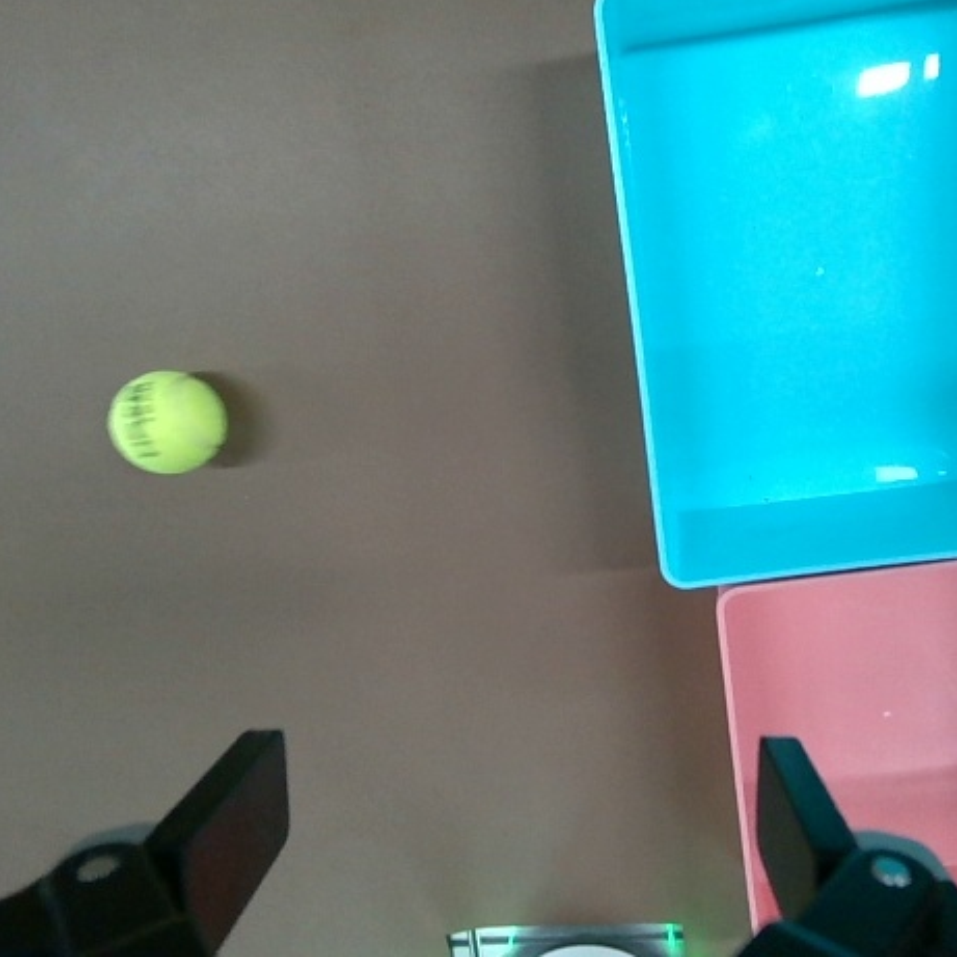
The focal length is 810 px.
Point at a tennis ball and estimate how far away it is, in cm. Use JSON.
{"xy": [169, 418], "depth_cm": 51.2}
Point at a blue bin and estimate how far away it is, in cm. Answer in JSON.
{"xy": [856, 146], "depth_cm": 49.2}
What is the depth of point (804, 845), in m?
0.12
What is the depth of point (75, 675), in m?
0.62
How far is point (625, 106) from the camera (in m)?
0.49
